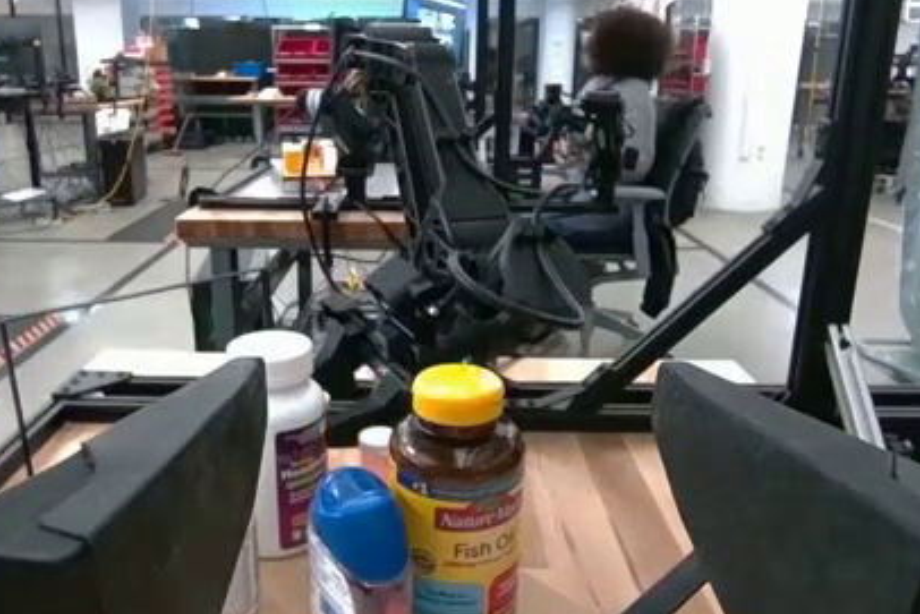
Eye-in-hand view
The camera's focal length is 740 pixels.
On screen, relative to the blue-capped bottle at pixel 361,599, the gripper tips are higher.
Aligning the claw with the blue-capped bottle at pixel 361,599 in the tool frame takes 34 mm left and 218 mm down.
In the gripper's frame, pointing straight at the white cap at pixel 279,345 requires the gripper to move down.
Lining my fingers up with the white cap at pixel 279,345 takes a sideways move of 90 mm left.
